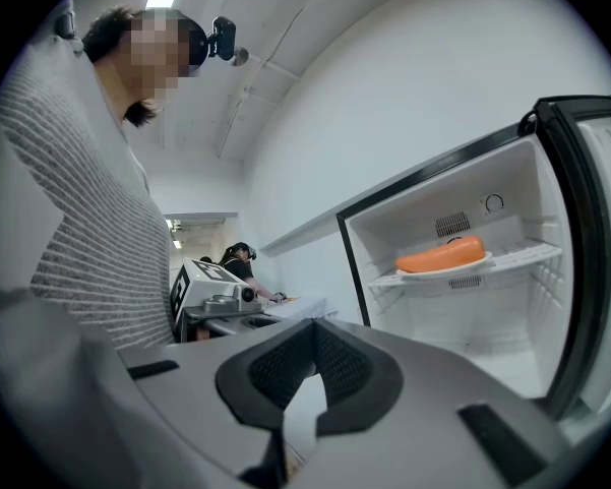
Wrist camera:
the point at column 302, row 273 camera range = 1.66 meters
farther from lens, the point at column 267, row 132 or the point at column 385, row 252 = the point at column 267, row 132
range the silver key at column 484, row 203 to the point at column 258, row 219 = silver key not visible
